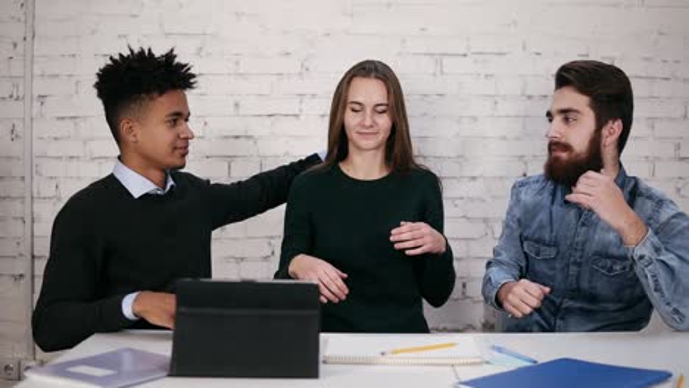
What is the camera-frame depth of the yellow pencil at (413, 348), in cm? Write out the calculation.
Edges: (380, 353), (456, 344)
Physical span across the view ~ 16.2 cm
Span in pixels = sqrt((456 - 380)**2 + (353 - 344)**2) = 77 px
Focal length ~ 700 px
Depth = focal length * physical span / span in pixels = 700 * 16.2 / 77 = 147.3 cm
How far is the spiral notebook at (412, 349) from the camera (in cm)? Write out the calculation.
Edges: (321, 349), (483, 349)
Physical span across the view ~ 34.0 cm
Span in pixels = 483 - 321 = 162 px
Depth = focal length * physical span / span in pixels = 700 * 34.0 / 162 = 146.9 cm
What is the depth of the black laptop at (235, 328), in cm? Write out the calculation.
Edges: (173, 327), (320, 330)
Physical span across the view ~ 26.8 cm
Span in pixels = sqrt((320 - 173)**2 + (330 - 327)**2) = 147 px
Depth = focal length * physical span / span in pixels = 700 * 26.8 / 147 = 127.6 cm
